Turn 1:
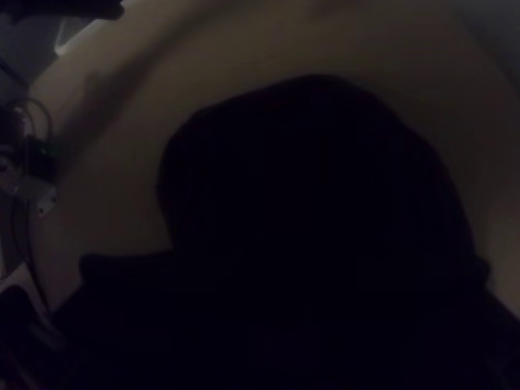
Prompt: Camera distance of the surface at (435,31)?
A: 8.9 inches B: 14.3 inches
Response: A

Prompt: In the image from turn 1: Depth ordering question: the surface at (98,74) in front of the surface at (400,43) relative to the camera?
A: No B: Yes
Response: A

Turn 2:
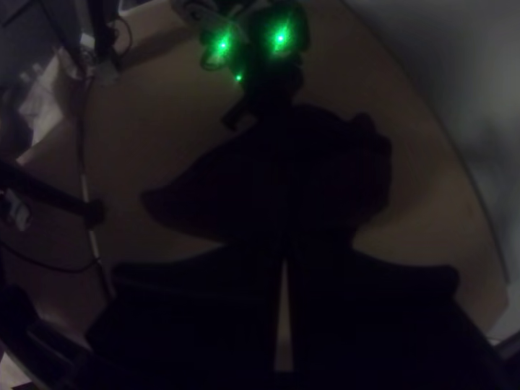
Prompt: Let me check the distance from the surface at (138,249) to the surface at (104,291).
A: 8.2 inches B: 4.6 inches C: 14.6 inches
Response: B

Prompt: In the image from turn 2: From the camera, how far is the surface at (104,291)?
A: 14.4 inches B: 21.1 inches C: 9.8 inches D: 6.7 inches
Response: A

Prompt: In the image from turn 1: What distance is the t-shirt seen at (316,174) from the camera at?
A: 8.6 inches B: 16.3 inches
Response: A

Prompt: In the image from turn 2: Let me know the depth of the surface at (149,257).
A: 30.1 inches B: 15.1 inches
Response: B

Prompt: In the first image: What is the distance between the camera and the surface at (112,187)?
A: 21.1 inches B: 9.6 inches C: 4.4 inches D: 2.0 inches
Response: B

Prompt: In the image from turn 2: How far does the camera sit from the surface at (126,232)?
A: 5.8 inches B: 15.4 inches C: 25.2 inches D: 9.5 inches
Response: B

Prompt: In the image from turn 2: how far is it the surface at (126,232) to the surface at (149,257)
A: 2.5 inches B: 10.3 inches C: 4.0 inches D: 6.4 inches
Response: A

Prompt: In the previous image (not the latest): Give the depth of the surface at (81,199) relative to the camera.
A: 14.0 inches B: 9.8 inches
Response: B

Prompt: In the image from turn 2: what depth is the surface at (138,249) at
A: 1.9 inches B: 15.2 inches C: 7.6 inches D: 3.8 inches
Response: B

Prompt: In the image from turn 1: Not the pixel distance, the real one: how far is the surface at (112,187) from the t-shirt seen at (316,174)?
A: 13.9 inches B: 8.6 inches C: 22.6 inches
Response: B

